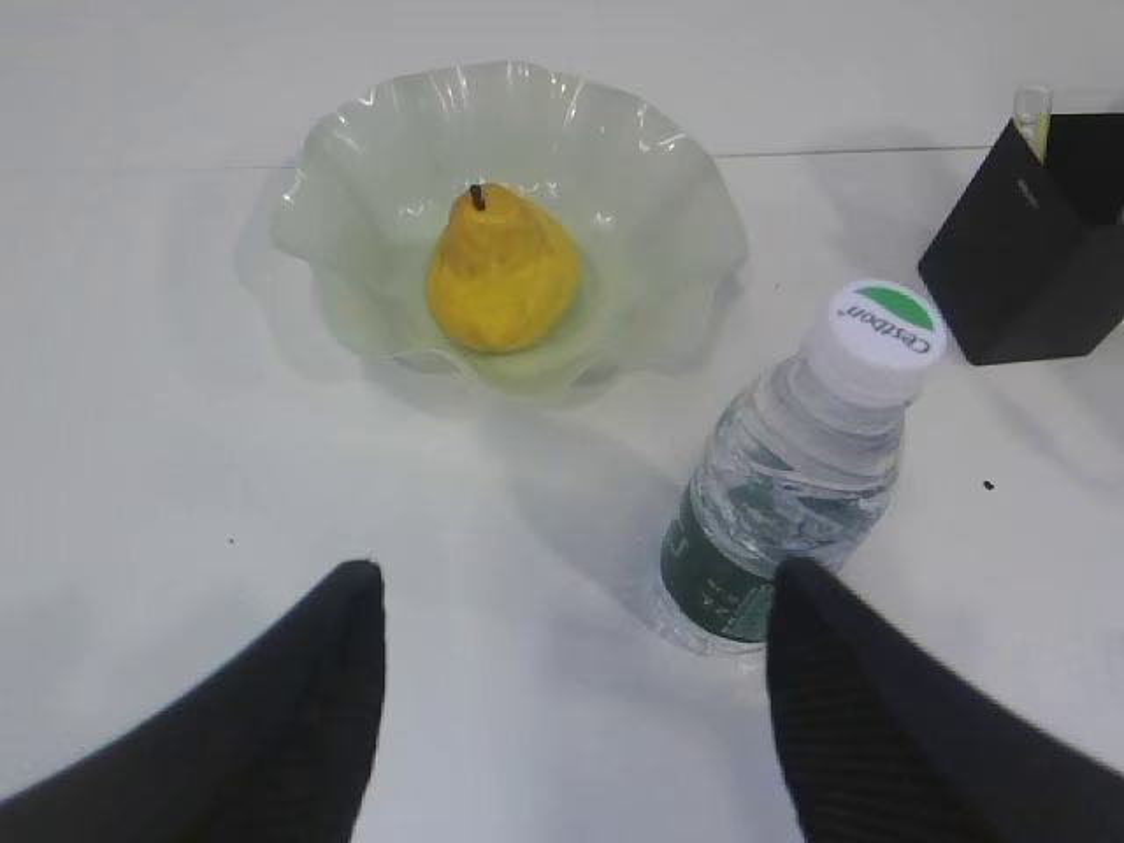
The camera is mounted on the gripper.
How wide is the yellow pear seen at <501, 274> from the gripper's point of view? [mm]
68
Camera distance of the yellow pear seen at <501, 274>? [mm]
374
